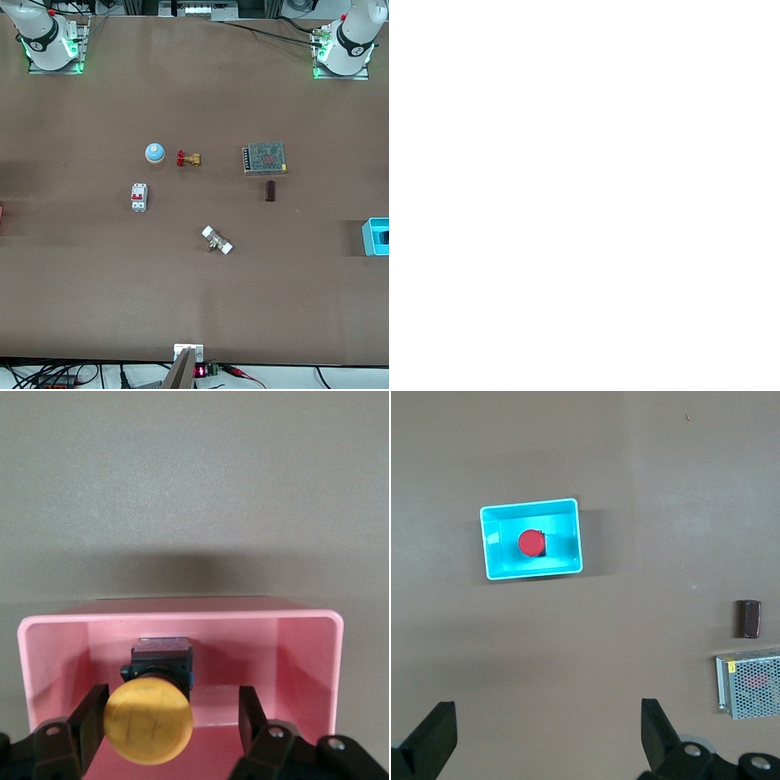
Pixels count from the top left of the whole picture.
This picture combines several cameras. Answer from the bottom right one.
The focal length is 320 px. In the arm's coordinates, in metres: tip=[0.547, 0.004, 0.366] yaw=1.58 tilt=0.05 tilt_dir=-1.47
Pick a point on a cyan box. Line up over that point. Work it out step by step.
Cyan box: at (492, 558)
Where the gripper would land: (575, 604)
Gap right in the picture ≈ -0.127 m
Gap up in the picture ≈ 0.082 m
Picture right, in the arm's axes = (cos(yaw), sin(yaw)) = (cos(1.58), sin(1.58)) = (-0.009, 1.000)
Picture up, in the arm's axes = (-sin(yaw), cos(yaw)) = (-1.000, -0.009)
Move = gap right × picture right + gap up × picture up = -0.127 × (-0.009, 1.000) + 0.082 × (-1.000, -0.009) = (-0.081, -0.128) m
New position = tip + move = (0.547, 0.004) + (-0.081, -0.128) = (0.466, -0.124) m
Distance to move = √((-0.081)² + (-0.128)²) = 0.151 m
Already lined up (within 0.02 m)? 0.151 ≥ 0.02, so no
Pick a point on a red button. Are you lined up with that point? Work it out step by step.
Red button: at (531, 543)
Where the gripper would land: (575, 604)
Gap right in the picture ≈ -0.058 m
Gap up in the picture ≈ 0.102 m
Picture right, in the arm's axes = (cos(yaw), sin(yaw)) = (cos(1.58), sin(1.58)) = (-0.009, 1.000)
Picture up, in the arm's axes = (-sin(yaw), cos(yaw)) = (-1.000, -0.009)
Move = gap right × picture right + gap up × picture up = -0.058 × (-0.009, 1.000) + 0.102 × (-1.000, -0.009) = (-0.101, -0.059) m
New position = tip + move = (0.547, 0.004) + (-0.101, -0.059) = (0.446, -0.055) m
Distance to move = √((-0.101)² + (-0.059)²) = 0.117 m
Lined up (within 0.02 m)? 0.117 ≥ 0.02, so no
